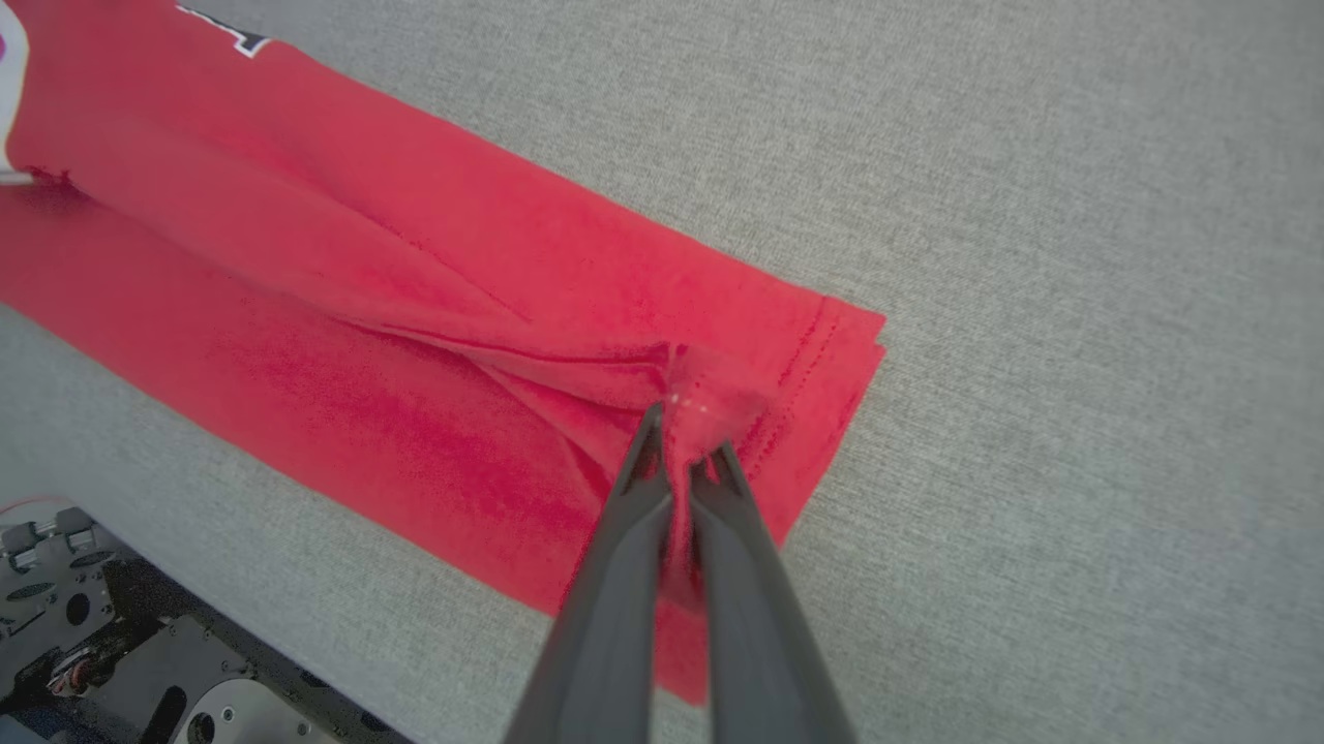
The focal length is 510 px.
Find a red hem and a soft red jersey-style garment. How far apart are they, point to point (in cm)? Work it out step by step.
Red hem: pixel (828, 363), depth ≈ 14.8 cm
Soft red jersey-style garment: pixel (414, 311), depth ≈ 16.2 cm
Offset in the image plane ≈ 12.8 cm
Depth offset = 16.2 - 14.8 = 1.4 cm
Distance = √(offset in the image plane² + depth offset²) = √(12.8² + 1.4²) = 12.9 cm
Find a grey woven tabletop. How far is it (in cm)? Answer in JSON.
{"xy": [1034, 208], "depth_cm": 15.4}
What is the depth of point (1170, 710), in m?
0.128
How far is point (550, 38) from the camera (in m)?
0.184
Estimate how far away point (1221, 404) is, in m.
0.138
